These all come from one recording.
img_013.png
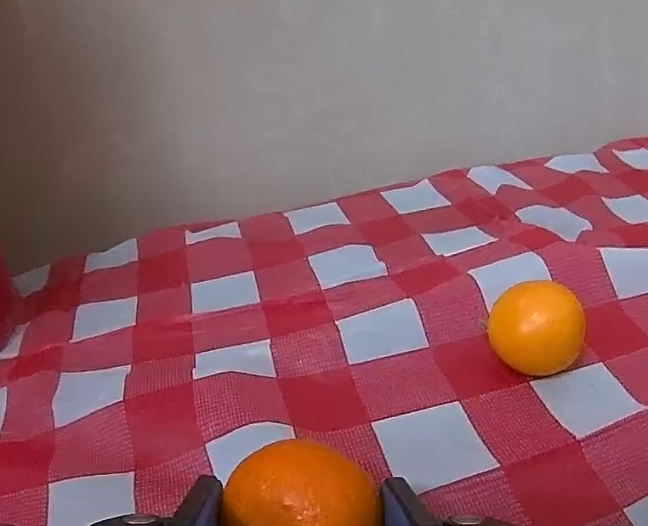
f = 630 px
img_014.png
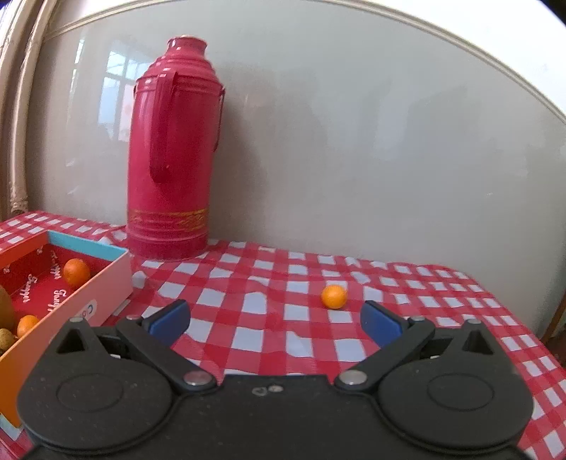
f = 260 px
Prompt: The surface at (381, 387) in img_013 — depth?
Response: 21.0 centimetres, roughly.

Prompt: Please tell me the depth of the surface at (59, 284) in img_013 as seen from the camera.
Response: Its depth is about 30.9 centimetres.

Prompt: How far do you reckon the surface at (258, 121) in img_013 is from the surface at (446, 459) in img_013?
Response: approx 23.9 centimetres

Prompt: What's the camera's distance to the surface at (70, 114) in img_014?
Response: Roughly 44.9 centimetres from the viewpoint.

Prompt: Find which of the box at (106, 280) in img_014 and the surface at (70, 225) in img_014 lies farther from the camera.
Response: The surface at (70, 225) in img_014, I'd say.

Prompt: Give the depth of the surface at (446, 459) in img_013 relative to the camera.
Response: It's about 17.8 centimetres away.

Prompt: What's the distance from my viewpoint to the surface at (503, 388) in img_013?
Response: It's roughly 20.2 centimetres from the lens.

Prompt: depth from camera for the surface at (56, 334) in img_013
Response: About 26.7 centimetres from the camera.

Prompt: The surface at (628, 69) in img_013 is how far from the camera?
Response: Estimated at 39.2 centimetres.

